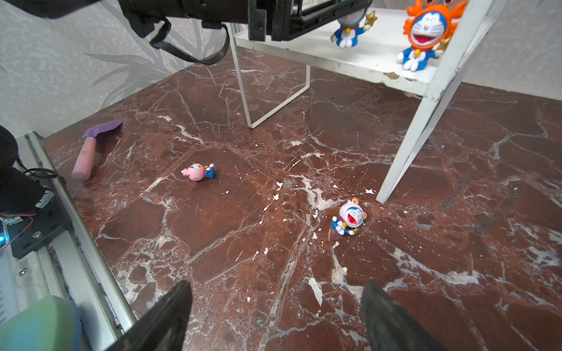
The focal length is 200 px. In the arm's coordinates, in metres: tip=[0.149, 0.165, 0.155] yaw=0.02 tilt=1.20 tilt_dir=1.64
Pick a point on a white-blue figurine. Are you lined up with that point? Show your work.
White-blue figurine: at (350, 217)
Where the gripper would land if lowered straight down: (289, 331)
Gap right in the image ~ 0.085 m
Gap up in the image ~ 0.105 m
Image right, in the arm's axes = (cos(yaw), sin(yaw)) = (cos(0.02), sin(0.02)) = (1.000, 0.020)
Image up, in the arm's axes = (-sin(yaw), cos(yaw)) = (-0.020, 1.000)
Move = gap right * image right + gap up * image up = 0.085 * (1.000, 0.020) + 0.105 * (-0.020, 1.000) = (0.083, 0.107) m
Goal = tip + move = (0.149, 0.165) + (0.083, 0.107) = (0.232, 0.272) m
Length of the move = sqrt(0.083**2 + 0.107**2) = 0.135 m
Lined up (within 0.02 m)? 0.135 >= 0.02, so no
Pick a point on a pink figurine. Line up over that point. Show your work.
Pink figurine: at (198, 171)
Where the gripper would land if lowered straight down: (289, 331)
Gap right in the image ~ -0.140 m
Gap up in the image ~ 0.205 m
Image right, in the arm's axes = (cos(yaw), sin(yaw)) = (cos(0.02), sin(0.02)) = (1.000, 0.020)
Image up, in the arm's axes = (-sin(yaw), cos(yaw)) = (-0.020, 1.000)
Move = gap right * image right + gap up * image up = -0.140 * (1.000, 0.020) + 0.205 * (-0.020, 1.000) = (-0.144, 0.202) m
Goal = tip + move = (0.149, 0.165) + (-0.144, 0.202) = (0.005, 0.367) m
Length of the move = sqrt((-0.144)**2 + 0.202**2) = 0.248 m
Lined up already (within 0.02 m)? 0.248 >= 0.02, so no
